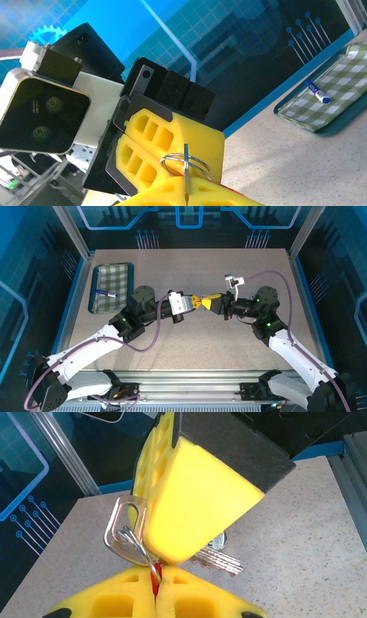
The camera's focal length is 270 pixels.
What is the forward (approach-axis) distance from the jaw tips to the key at (219, 559)? No need to be exact. Spell it out.
=> One centimetre.
Is the pointing axis of your fingers within 1 centimetre of the key at (219, 559)? Write 1 for yes and 0 for no.
=> 0
